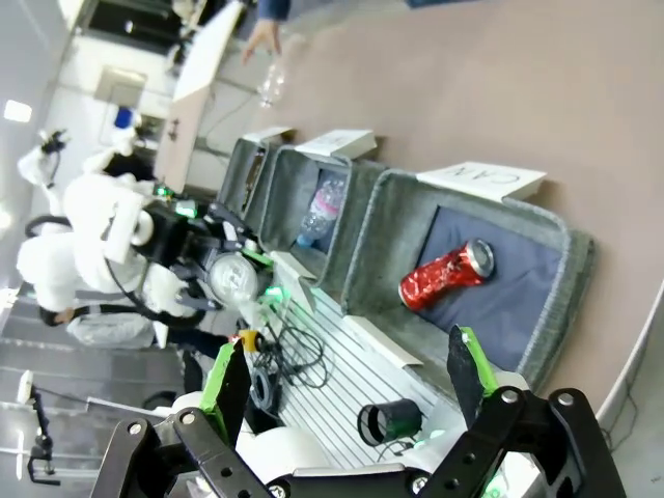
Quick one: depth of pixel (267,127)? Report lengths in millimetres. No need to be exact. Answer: 1085
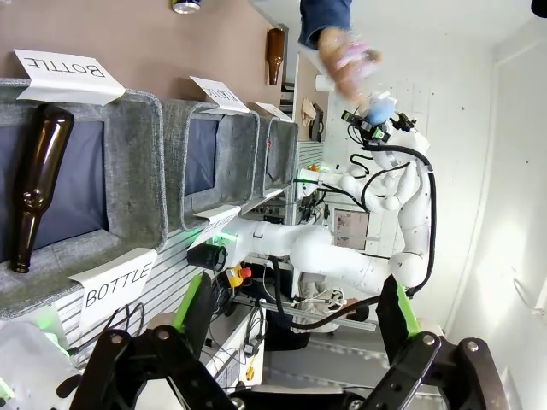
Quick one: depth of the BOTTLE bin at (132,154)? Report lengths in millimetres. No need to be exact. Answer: 430
